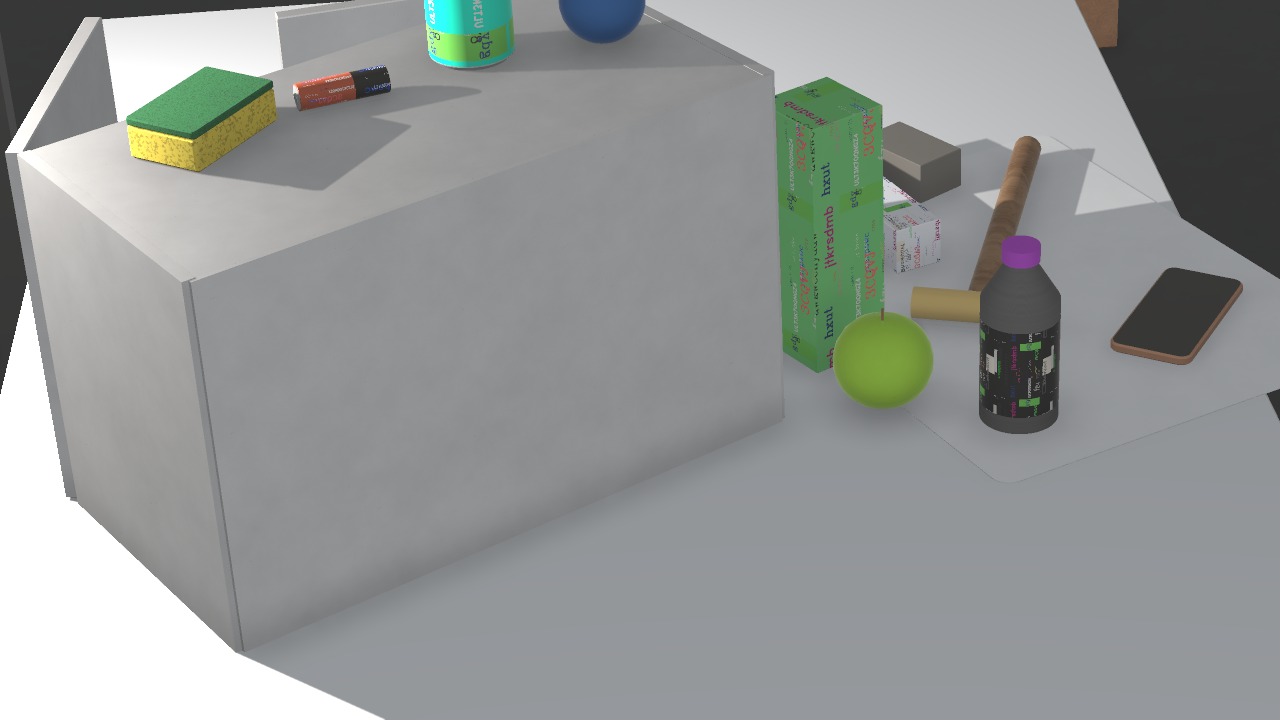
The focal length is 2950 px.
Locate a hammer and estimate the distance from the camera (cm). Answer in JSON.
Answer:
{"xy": [991, 246], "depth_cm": 253.4}

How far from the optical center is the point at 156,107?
2.131m

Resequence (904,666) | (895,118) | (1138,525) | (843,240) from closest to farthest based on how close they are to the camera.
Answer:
(904,666) < (1138,525) < (843,240) < (895,118)

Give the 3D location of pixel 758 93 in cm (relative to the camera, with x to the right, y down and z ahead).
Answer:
(8.8, -19.9, 220.2)

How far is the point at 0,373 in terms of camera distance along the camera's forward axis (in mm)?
4295

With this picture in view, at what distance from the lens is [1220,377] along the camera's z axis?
7.800ft

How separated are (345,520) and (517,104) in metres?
0.332

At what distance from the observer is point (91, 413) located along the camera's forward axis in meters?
2.205

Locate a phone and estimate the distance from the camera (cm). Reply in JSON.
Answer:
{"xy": [1176, 316], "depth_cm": 244.9}

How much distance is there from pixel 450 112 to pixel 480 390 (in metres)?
0.207

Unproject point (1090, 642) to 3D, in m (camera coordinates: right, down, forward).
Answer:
(0.317, 0.199, 2.078)

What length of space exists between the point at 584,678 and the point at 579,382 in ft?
0.814

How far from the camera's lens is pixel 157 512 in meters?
2.158

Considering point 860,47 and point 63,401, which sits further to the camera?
point 860,47

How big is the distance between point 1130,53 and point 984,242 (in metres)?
2.588

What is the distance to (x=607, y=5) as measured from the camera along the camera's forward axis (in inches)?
87.55

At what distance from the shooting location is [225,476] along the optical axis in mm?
2048

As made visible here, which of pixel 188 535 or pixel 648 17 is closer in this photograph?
pixel 188 535

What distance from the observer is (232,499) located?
2.059 m
